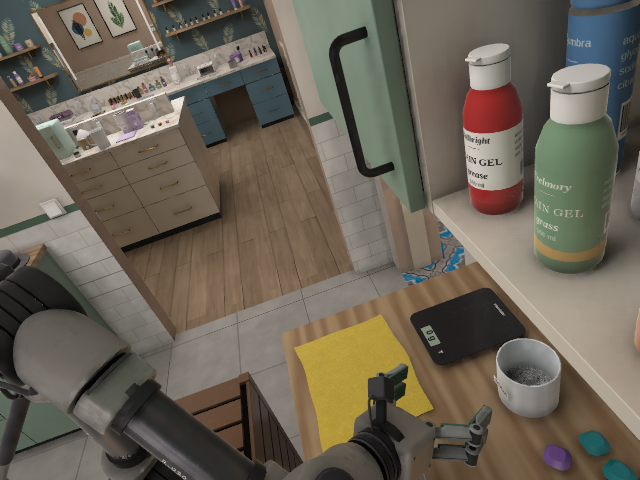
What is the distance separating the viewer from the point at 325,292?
261.4 cm

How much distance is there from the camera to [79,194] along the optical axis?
213.0cm

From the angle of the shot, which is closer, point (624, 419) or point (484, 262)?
point (624, 419)

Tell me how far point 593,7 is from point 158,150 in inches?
132.54

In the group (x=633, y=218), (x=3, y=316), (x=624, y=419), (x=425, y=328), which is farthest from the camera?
(x=425, y=328)

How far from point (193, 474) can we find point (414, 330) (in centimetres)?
71.7

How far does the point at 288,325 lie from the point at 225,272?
2.724 ft

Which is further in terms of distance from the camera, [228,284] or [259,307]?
[228,284]

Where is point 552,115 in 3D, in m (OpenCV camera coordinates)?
(0.148, -0.079, 0.272)

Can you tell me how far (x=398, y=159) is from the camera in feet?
1.436

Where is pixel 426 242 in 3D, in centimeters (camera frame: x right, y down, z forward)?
(61.4, 1.4, 245.5)

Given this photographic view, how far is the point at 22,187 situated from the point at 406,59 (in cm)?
215.7

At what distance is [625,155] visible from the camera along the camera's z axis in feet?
1.378

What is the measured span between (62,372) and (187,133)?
3361mm

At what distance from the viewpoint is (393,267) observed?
8.605 ft

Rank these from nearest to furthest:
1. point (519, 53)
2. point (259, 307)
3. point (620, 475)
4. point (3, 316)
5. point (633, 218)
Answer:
point (633, 218) < point (519, 53) < point (3, 316) < point (620, 475) < point (259, 307)

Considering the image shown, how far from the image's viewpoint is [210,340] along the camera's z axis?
2560mm

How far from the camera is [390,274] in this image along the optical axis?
8.465 ft

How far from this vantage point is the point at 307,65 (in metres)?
1.947

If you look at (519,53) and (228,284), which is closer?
(519,53)

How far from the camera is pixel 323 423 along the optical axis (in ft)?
3.011

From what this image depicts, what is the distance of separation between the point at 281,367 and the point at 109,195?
2.153 m

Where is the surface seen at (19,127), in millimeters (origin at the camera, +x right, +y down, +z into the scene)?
(-1296, -485, 1835)
